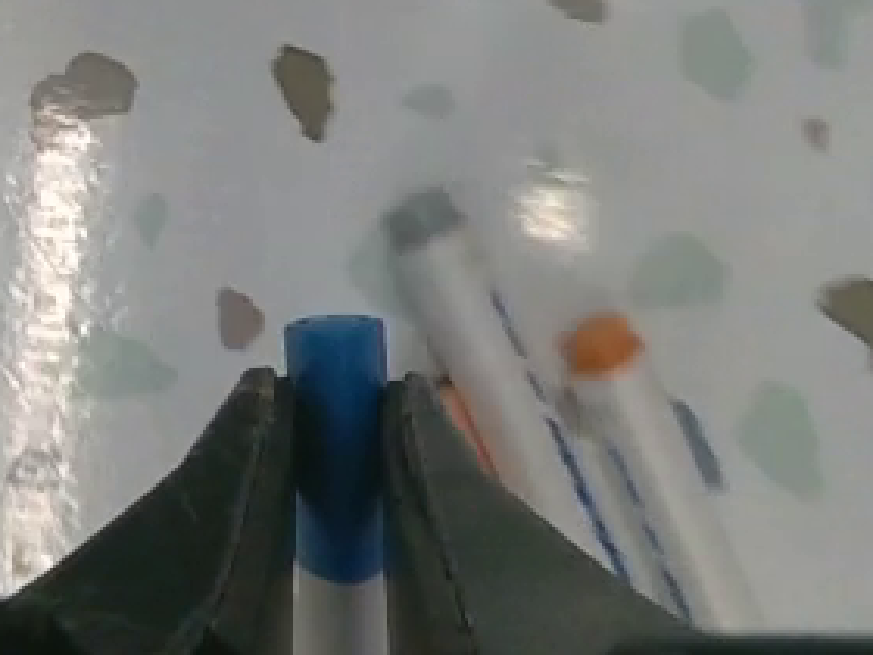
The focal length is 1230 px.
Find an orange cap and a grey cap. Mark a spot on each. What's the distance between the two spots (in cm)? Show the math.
Orange cap: pixel (600, 341), depth ≈ 19.1 cm
Grey cap: pixel (428, 216), depth ≈ 19.5 cm
Offset in the image plane ≈ 3.3 cm
Depth offset = 19.5 - 19.1 = 0.4 cm
Total distance = √(offset in the image plane² + depth offset²) = √(3.3² + 0.4²) = 3.3 cm
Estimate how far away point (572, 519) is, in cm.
19.9
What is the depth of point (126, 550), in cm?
9.1
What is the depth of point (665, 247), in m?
0.194
